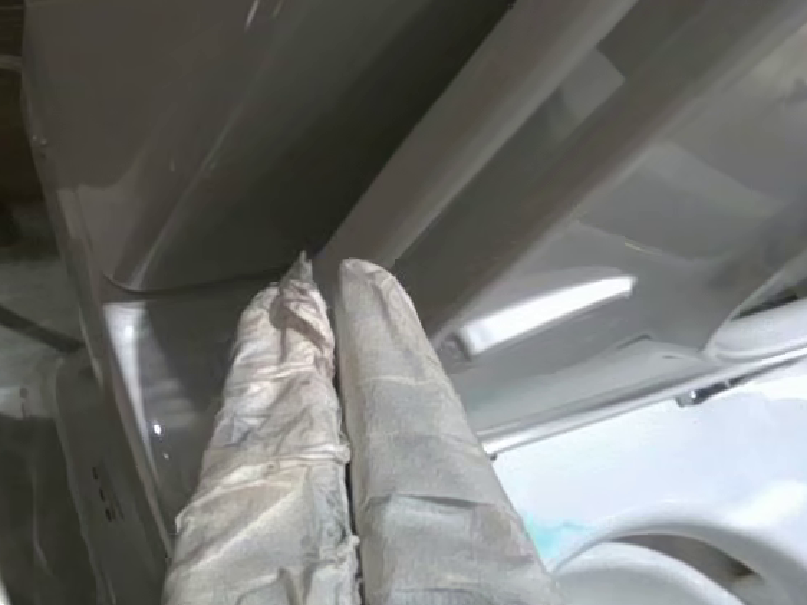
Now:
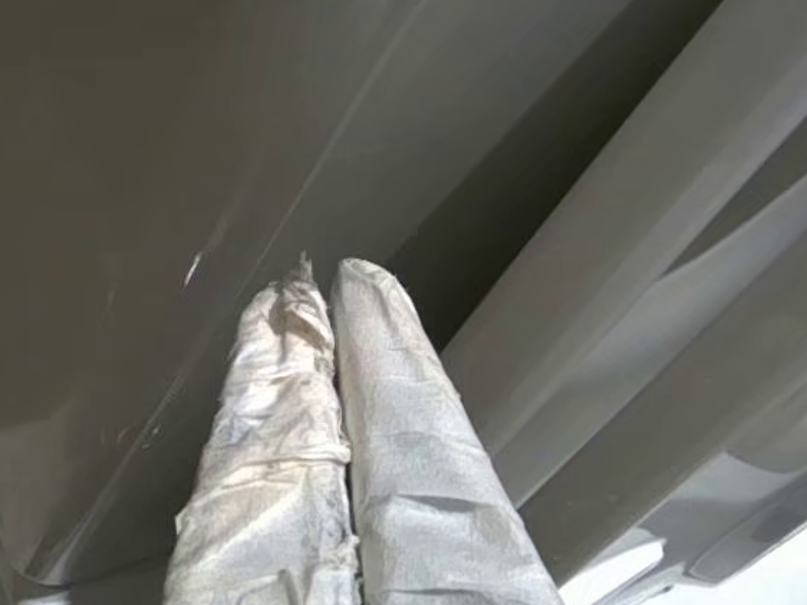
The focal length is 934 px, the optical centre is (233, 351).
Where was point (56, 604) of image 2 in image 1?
[136, 306]
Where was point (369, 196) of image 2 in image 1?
out of view
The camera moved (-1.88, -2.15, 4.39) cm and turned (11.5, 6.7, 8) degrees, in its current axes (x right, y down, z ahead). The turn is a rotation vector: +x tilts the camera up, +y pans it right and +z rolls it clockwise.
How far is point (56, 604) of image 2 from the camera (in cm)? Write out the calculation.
Same point in image 1: (136, 306)
Lens distortion: small
With the camera's turn undone = (136, 306) rotated by (-11.5, -6.7, -8) degrees = (30, 518)
Disparity in y = 518 - 604 = -86 px
Pixels from centre = 518 - 351 = 167 px
Depth = (focal length · move down - pixels from centre · move ahead) / disparity = (934 · (-2.15) - 167 · 4.39) / (-86) = (-2008.1 - 733.13) / (-86) = -2741.23 / (-86) = 31.9 cm
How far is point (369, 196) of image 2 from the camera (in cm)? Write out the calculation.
Same point in image 1: out of view, so can't triangulate
Depth ≈ 16.7 cm
